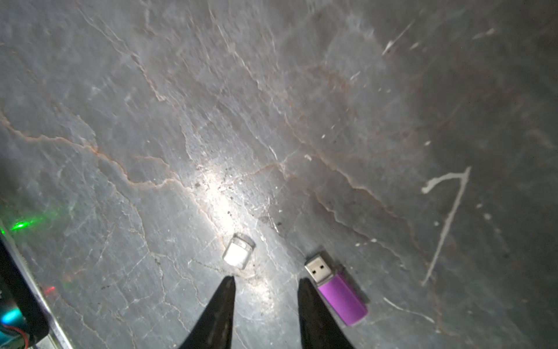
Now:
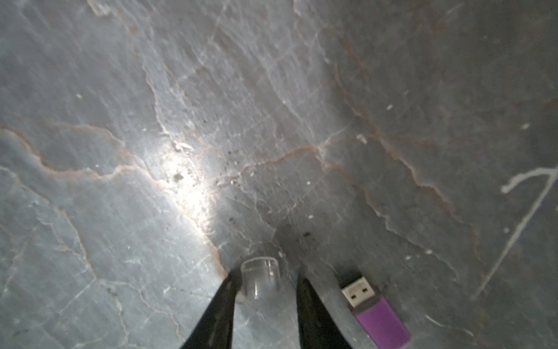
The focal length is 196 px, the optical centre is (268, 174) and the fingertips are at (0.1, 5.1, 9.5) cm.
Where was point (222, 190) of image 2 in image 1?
[223, 193]
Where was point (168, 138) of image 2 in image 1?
[192, 162]
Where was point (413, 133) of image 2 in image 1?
[343, 152]
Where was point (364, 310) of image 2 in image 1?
[324, 283]
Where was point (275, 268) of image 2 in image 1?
[259, 249]
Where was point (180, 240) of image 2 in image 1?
[198, 226]
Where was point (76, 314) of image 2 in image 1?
[136, 276]
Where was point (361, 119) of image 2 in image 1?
[306, 145]
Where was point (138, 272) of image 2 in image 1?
[173, 248]
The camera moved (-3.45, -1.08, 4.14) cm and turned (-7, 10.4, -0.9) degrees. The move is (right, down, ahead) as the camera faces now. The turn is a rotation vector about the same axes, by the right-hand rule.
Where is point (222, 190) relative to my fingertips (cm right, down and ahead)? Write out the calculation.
Same point in image 1: (223, 193)
Lens distortion: small
Without the rotation = (223, 193) rotated by (7, -10.4, 0.9) degrees = (184, 168)
Disparity in x = 184 - 222 = -38 px
Pixels from centre = 184 - 268 = -84 px
Depth = (focal length * move right - pixels from centre * move ahead) / disparity = (196 * (-3.45) - (-84) * 4.14) / (-38) = (-676.2 - (-347.76)) / (-38) = -328.44 / (-38) = 8.6 cm
Right of the camera = (x - centre x) * depth / focal length = (222 - 268) * 8.6 / 196 = -2.0 cm
Down from the camera = (y - centre y) * depth / focal length = (190 - 174) * 8.6 / 196 = 0.7 cm
Offset = (right, down, depth) - fingertips = (-2.0, 0.7, 8.6) - (0.1, 5.1, 9.5) = (-2.1, -4.4, -0.9) cm
Between the fingers? no
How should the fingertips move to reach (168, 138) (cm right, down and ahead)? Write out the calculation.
Same point in image 1: (192, 162)
Lens distortion: small
Without the rotation = (192, 162) rotated by (7, -10.4, 0.9) degrees = (146, 134)
Disparity in x = 146 - 168 = -22 px
Pixels from centre = 146 - 268 = -122 px
Depth = (focal length * move right - pixels from centre * move ahead) / disparity = (196 * (-3.45) - (-122) * 4.14) / (-22) = (-676.2 - (-505.08)) / (-22) = -171.12 / (-22) = 7.8 cm
Right of the camera = (x - centre x) * depth / focal length = (168 - 268) * 7.8 / 196 = -4.0 cm
Down from the camera = (y - centre y) * depth / focal length = (138 - 174) * 7.8 / 196 = -1.4 cm
Offset = (right, down, depth) - fingertips = (-4.0, -1.4, 7.8) - (0.1, 5.1, 9.5) = (-4.1, -6.5, -1.7) cm
Between the fingers? no
